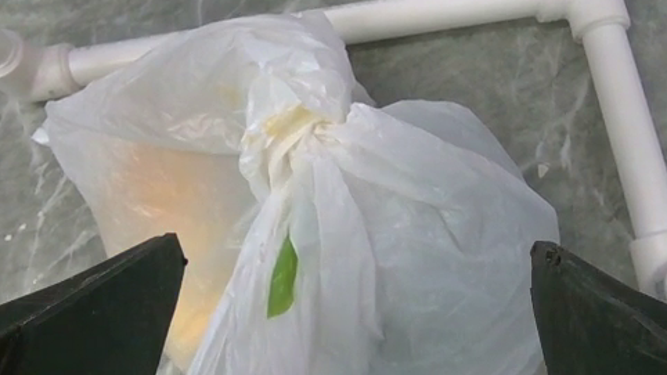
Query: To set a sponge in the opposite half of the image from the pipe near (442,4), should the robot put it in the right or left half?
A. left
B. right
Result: A. left
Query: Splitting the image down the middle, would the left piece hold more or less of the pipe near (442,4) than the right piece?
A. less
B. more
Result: A. less
